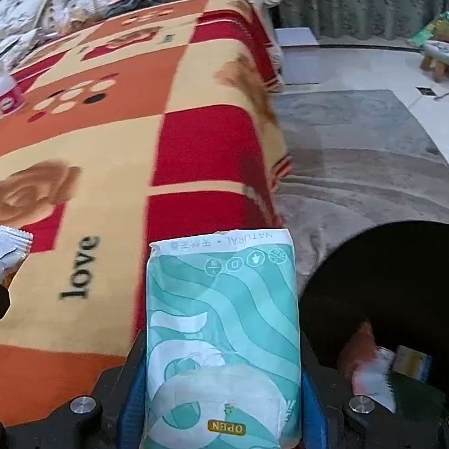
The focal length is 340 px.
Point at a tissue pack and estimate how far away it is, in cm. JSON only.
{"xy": [222, 396], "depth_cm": 8.6}
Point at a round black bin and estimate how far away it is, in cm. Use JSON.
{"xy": [437, 289], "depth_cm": 24.7}
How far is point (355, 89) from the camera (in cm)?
126.8
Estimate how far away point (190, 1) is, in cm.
81.5
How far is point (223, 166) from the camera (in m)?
0.278
